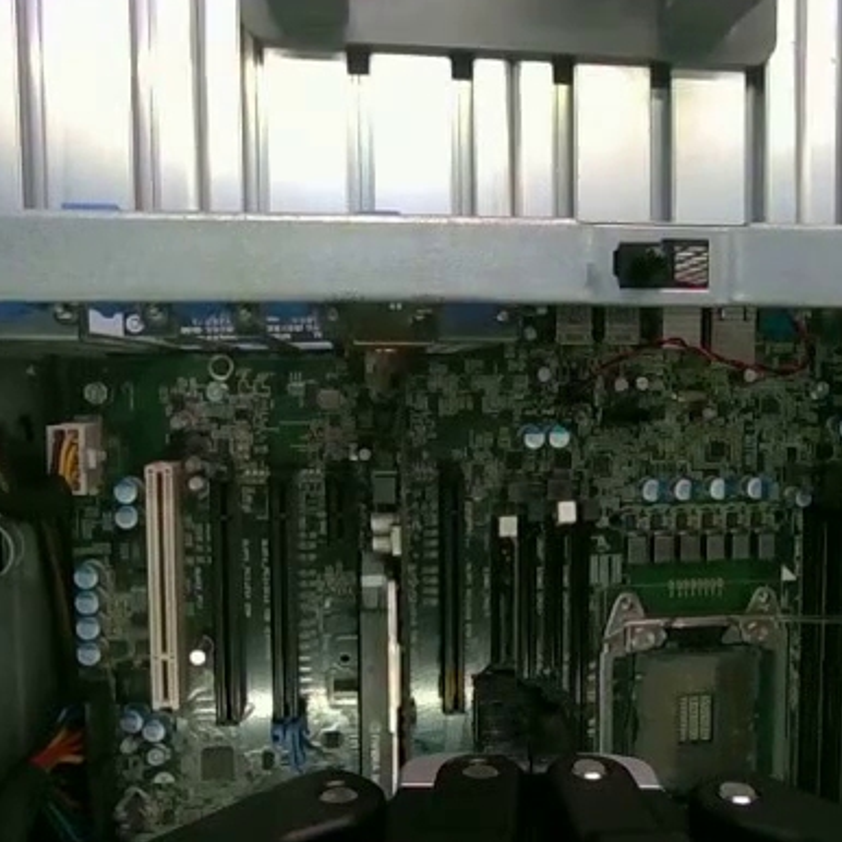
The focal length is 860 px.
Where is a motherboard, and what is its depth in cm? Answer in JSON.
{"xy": [380, 544], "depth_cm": 26.0}
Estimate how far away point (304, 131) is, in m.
0.324
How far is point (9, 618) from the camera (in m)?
0.271
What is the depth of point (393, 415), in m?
0.316
